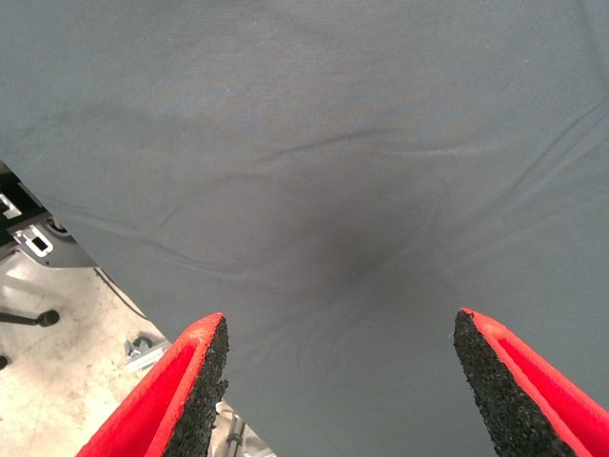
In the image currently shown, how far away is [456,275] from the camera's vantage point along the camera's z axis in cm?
32.9

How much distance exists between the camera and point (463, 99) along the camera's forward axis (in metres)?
0.268

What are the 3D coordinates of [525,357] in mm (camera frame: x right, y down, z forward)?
(47, 26, 78)

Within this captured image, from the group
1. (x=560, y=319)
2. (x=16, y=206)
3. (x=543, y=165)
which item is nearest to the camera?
(x=543, y=165)

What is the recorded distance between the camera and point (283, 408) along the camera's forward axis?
407 millimetres

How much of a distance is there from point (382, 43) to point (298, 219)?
147 mm

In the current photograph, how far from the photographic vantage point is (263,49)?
26.0 centimetres

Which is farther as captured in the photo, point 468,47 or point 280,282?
point 280,282

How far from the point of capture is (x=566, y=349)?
358mm

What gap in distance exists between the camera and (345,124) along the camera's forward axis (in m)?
0.279

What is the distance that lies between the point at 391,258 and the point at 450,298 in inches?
2.80

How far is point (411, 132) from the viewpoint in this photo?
28.0cm

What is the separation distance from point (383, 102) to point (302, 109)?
60mm

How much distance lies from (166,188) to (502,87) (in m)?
0.272

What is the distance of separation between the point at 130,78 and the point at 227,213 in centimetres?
12.5

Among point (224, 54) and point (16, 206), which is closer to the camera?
point (224, 54)

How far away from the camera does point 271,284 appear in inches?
13.42

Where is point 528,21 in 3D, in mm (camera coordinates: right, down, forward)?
(150, -145, 246)

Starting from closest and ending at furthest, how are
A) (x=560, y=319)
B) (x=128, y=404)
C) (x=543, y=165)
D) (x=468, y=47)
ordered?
1. (x=128, y=404)
2. (x=468, y=47)
3. (x=543, y=165)
4. (x=560, y=319)

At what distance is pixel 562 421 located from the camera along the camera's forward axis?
68 mm

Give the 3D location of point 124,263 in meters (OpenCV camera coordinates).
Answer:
(-0.170, 0.026, 0.338)

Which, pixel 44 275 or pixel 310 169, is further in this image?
pixel 44 275

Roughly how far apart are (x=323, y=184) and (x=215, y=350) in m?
0.226
